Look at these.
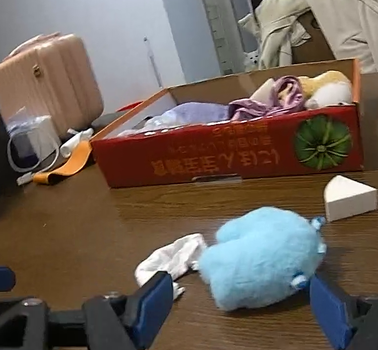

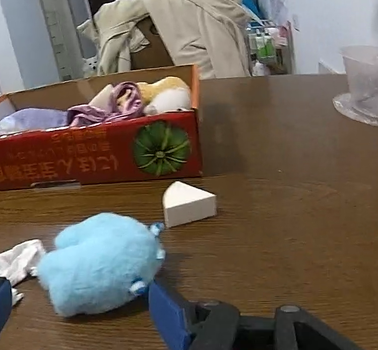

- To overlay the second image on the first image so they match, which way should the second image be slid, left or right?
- Right
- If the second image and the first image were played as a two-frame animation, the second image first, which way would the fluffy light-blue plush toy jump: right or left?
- Right
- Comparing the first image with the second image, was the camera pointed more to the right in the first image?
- No
